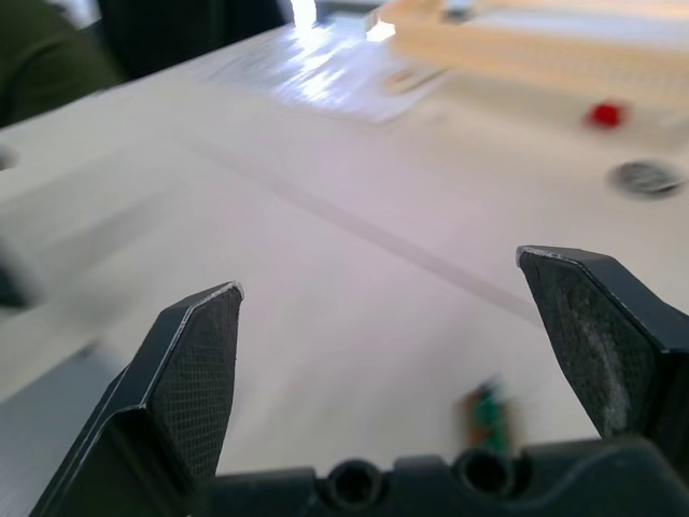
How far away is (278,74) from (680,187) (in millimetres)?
504

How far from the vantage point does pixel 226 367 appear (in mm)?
89

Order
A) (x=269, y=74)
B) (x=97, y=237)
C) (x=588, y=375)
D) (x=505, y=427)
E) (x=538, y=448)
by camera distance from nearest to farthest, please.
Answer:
1. (x=538, y=448)
2. (x=588, y=375)
3. (x=505, y=427)
4. (x=97, y=237)
5. (x=269, y=74)

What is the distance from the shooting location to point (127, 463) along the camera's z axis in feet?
0.194

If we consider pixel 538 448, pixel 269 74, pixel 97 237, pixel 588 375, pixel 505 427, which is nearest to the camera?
pixel 538 448

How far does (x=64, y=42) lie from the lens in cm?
78.9

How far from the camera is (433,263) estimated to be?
0.296 metres

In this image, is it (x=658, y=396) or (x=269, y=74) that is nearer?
(x=658, y=396)

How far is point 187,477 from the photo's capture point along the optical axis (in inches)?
2.57

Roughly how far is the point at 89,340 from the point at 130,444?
0.229 meters

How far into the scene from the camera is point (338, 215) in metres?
0.341

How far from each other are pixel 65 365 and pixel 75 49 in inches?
32.05

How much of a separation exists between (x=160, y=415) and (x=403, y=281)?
0.760 feet

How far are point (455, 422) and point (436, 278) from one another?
0.104 meters

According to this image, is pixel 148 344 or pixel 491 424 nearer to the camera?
pixel 148 344

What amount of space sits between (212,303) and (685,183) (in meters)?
0.390

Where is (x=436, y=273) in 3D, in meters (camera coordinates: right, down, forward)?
(0.063, 0.012, 0.289)

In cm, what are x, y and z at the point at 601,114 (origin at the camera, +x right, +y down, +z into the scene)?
(23.2, -12.8, 37.6)

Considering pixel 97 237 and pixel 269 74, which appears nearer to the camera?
pixel 97 237

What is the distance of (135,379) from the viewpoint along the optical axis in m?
0.063

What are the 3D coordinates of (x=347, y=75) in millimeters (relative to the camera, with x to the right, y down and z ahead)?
(3, -251, 585)

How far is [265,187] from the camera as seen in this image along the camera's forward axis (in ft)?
1.246

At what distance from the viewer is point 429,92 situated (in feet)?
1.694
